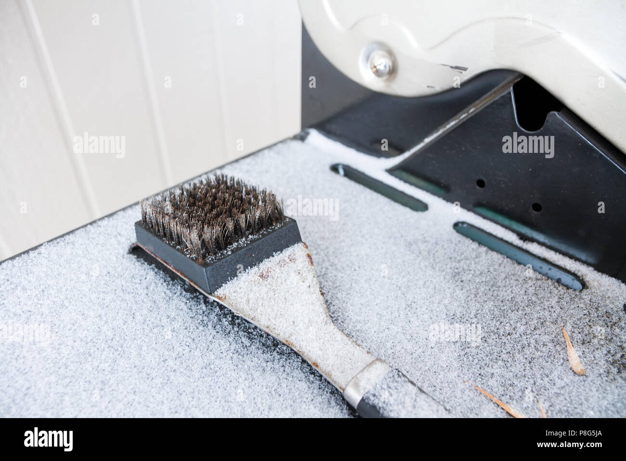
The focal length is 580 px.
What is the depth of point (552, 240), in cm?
33.8
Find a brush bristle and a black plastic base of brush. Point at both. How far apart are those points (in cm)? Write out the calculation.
Brush bristle: at (210, 214), depth ≈ 30.3 cm
Black plastic base of brush: at (225, 263), depth ≈ 28.8 cm
Gap across the image ≈ 2.6 cm
Depth gap = 30.3 − 28.8 = 1.5 cm
Straight-line distance = √(gap across the image² + depth gap²) = √(2.6² + 1.5²) = 3.0 cm
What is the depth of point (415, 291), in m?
0.310
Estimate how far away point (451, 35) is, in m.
0.340
